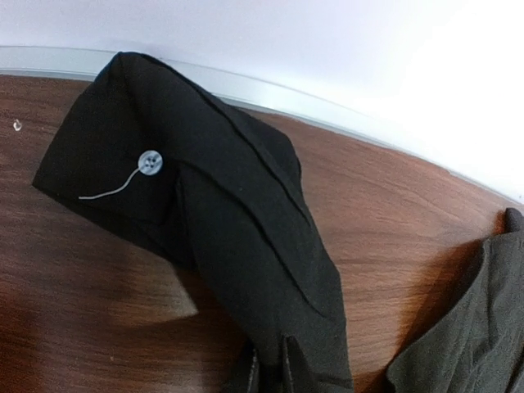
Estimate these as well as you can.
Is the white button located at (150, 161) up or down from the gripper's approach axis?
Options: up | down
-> up
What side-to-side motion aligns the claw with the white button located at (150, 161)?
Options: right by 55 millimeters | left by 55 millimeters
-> left by 55 millimeters
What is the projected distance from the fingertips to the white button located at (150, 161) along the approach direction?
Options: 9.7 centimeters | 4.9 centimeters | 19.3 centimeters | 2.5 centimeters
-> 4.9 centimeters
